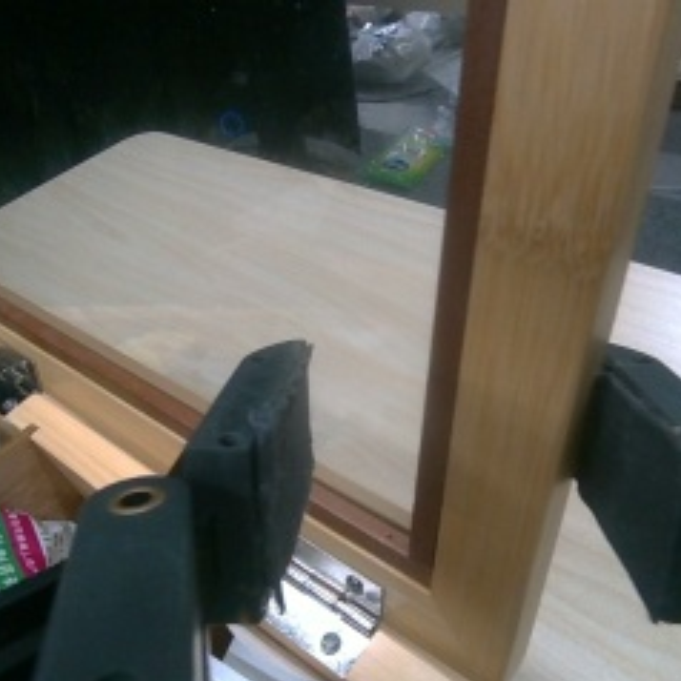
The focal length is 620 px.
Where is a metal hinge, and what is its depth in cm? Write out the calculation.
Position in the image: (327, 619)
Edges: (299, 647), (348, 569)
Size in pixels = √((348 − 299)² + (647 − 569)²) = 92 px
True size ≈ 1.9 cm
Depth = focal length × true size ÷ size in pixels = 620 × 1.9 ÷ 92 = 12.8 cm
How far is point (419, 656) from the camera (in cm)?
12.5
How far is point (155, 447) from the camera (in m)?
0.164
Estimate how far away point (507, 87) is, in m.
0.076
